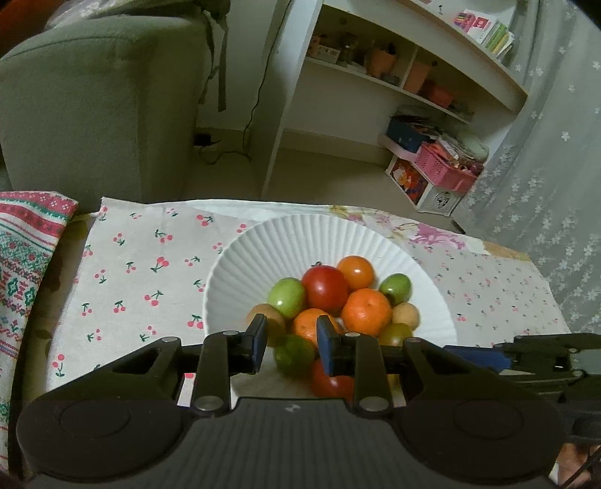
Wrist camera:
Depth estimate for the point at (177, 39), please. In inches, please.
8.9 inches
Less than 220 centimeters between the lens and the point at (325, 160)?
Yes
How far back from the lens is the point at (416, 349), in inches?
3.5 inches
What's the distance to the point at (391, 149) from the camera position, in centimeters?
117.0 centimeters
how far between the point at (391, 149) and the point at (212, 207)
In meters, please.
1.129 meters
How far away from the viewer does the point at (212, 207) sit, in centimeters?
28.7 centimeters
